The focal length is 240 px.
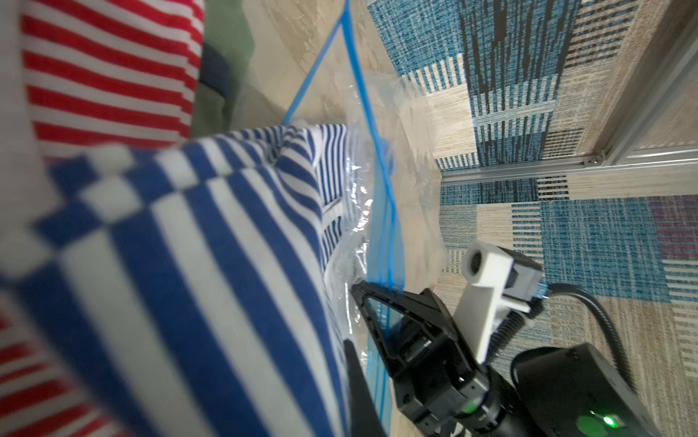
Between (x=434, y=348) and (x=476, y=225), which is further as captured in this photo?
(x=476, y=225)

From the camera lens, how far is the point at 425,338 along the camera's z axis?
0.20 m

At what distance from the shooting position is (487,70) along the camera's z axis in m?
0.44

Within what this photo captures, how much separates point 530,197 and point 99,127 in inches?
33.86

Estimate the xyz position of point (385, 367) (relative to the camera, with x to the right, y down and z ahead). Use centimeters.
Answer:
(4.3, 13.2, 22.1)

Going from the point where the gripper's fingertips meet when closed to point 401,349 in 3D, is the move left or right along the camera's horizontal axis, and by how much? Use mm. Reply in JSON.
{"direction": "right", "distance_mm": 56}

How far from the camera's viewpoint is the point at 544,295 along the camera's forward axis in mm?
203

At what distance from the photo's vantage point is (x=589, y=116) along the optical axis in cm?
50.3

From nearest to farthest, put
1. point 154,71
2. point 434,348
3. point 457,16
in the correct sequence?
point 154,71
point 434,348
point 457,16

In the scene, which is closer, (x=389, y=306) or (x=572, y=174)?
(x=389, y=306)

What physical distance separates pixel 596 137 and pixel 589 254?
0.26 m

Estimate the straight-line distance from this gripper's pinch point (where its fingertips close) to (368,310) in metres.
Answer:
0.13

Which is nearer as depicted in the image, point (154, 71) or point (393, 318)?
point (154, 71)

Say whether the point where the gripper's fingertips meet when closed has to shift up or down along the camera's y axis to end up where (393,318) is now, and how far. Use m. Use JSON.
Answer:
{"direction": "down", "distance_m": 0.040}

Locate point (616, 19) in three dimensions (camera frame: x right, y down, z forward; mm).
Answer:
(387, -249, 338)

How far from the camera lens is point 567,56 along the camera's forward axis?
397 millimetres

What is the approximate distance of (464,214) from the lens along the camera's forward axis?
0.76m

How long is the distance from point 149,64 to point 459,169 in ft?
2.69

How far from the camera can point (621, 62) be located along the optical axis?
39.2cm

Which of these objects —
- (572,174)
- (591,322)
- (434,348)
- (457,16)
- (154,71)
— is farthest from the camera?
(572,174)

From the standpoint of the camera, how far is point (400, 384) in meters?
0.20

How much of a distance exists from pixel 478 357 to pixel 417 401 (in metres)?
0.06

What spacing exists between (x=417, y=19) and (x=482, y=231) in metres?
0.57

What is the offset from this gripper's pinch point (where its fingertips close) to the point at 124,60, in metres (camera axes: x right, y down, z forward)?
(-0.073, -0.099, -0.012)

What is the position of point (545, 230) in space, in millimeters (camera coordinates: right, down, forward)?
(550, 45, 641)

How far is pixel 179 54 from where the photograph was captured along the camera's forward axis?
0.318ft

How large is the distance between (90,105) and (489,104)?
0.62 meters
